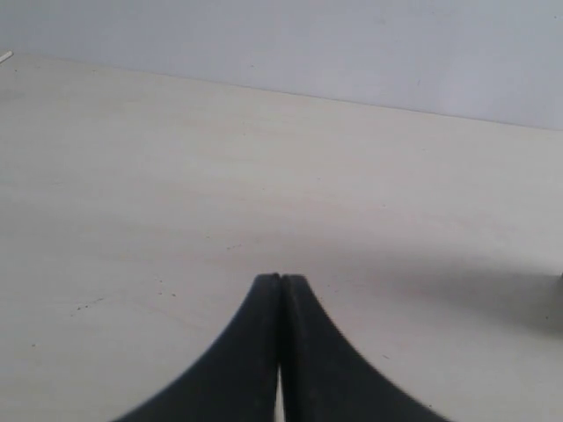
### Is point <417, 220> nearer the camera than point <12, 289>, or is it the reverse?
point <12, 289>

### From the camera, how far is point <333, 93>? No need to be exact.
669 millimeters

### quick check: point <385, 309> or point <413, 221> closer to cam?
point <385, 309>

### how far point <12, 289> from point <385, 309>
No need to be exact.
279 millimeters

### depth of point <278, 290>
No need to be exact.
104 millimeters

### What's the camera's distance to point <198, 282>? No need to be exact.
341 millimeters

